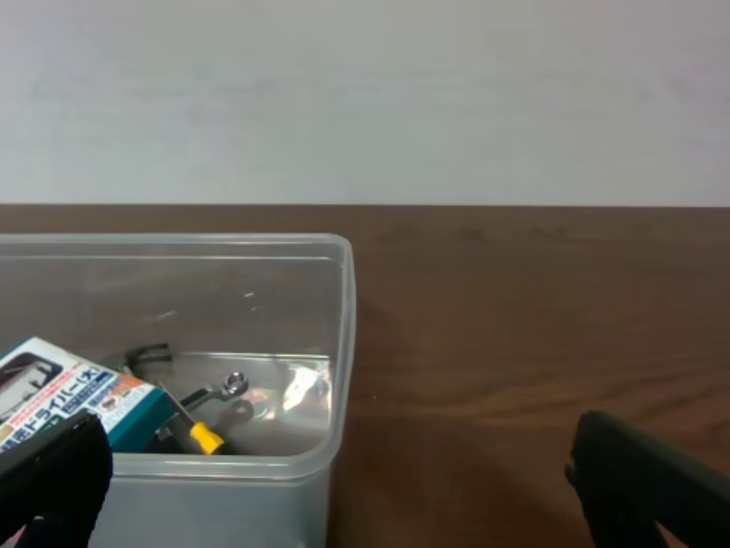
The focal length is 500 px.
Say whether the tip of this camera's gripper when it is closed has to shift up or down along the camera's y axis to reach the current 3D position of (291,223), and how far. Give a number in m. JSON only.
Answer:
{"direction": "up", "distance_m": 0.095}

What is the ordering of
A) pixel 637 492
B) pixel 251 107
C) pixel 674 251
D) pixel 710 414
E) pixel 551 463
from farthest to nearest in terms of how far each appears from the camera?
pixel 251 107 > pixel 674 251 > pixel 710 414 > pixel 551 463 > pixel 637 492

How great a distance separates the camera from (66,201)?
2.125 ft

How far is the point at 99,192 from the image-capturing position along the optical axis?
2.098 feet

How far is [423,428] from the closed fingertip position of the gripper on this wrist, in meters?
0.235

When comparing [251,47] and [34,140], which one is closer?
[251,47]

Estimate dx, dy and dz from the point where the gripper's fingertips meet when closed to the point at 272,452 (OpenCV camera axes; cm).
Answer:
(-5.0, 7.5, 20.3)

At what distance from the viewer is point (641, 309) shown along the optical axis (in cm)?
43.0

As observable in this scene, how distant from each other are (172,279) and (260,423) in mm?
121

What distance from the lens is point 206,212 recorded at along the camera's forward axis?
61.5cm

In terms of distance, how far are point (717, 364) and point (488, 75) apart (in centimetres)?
35.3

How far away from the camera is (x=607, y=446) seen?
8.7 cm

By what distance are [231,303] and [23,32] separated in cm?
45.7

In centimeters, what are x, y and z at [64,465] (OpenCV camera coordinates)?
(-5.0, 3.2, 7.8)

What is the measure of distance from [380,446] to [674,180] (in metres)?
0.509

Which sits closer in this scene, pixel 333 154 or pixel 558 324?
pixel 558 324

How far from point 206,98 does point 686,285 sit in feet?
1.756

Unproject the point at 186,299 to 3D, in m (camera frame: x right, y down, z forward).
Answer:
(-0.132, 0.018, 0.356)

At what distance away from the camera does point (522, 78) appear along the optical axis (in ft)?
1.792

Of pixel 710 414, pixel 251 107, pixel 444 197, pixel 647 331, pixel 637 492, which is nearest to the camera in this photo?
pixel 637 492

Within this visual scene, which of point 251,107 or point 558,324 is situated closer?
point 558,324

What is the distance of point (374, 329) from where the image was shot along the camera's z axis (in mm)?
405

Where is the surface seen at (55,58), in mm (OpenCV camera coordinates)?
(-363, -253, 550)

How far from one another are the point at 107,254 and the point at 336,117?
12.96 inches

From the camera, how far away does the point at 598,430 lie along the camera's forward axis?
3.56 inches

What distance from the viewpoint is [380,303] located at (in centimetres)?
43.8

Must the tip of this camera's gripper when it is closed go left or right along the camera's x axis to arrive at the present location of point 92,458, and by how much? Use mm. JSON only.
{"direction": "left", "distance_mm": 43}
